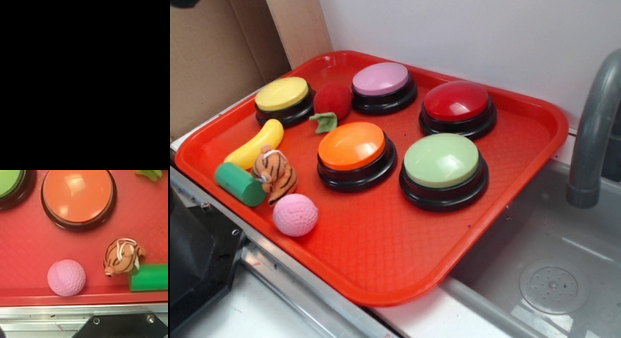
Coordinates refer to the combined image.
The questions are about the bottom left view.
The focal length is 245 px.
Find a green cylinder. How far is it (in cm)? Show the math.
Location: (158, 276)
Opposite edges: (158, 263), (159, 290)
Span in the image = √((159 − 158)² + (290 − 263)²) = 27 px
Real span ≈ 3.0 cm
Depth = focal length × real span ÷ span in the image = 245 × 3.0 ÷ 27 = 27.2 cm
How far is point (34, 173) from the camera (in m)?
0.288
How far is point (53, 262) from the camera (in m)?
0.293
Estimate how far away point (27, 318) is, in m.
0.291
